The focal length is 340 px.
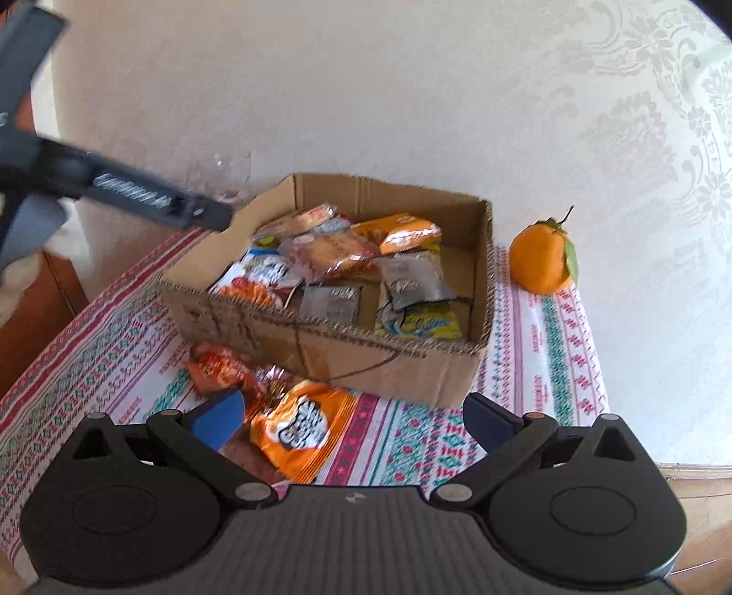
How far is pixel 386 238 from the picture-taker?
0.334m

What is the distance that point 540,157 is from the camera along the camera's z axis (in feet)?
1.144

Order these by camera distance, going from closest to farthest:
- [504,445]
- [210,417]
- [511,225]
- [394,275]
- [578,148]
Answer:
[504,445]
[210,417]
[394,275]
[578,148]
[511,225]

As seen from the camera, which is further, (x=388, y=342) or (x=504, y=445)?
(x=388, y=342)

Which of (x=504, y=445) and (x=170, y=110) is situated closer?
(x=504, y=445)

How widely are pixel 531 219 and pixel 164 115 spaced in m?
0.618

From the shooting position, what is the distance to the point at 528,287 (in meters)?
0.360

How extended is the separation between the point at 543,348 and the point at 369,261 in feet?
0.640

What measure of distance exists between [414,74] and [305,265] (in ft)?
0.895

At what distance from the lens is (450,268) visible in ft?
1.212

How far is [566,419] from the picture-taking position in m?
0.231

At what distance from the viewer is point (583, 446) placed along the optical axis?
2.54 inches

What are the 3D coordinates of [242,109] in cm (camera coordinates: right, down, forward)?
(-16.9, -30.5, 42.3)

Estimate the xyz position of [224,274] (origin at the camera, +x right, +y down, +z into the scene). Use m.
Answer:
(-0.135, -0.041, 0.331)

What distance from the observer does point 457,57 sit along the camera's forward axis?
306 millimetres

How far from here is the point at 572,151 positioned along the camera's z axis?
0.328 m

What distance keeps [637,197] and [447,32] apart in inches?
12.80

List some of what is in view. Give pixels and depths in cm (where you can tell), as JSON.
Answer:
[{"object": "orange snack packet", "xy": [298, 430], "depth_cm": 22.2}, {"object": "orange fruit", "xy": [540, 261], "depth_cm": 33.2}, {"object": "red packet", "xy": [219, 366], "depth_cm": 24.0}, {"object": "clear glass", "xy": [224, 179]}, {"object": "open cardboard box", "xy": [375, 371], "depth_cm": 22.3}]
